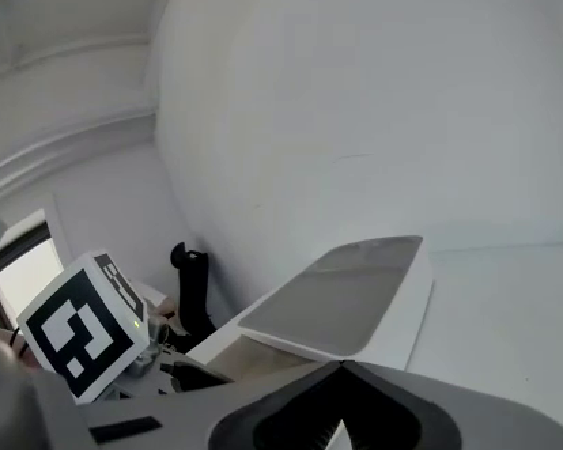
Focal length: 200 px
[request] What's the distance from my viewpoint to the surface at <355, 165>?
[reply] 456mm.
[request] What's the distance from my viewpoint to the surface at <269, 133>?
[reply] 645mm.
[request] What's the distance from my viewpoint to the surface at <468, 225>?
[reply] 292mm.
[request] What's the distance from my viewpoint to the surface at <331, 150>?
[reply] 497mm.
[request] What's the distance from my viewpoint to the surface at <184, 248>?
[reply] 1467mm.
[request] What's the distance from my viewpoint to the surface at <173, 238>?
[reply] 1809mm.
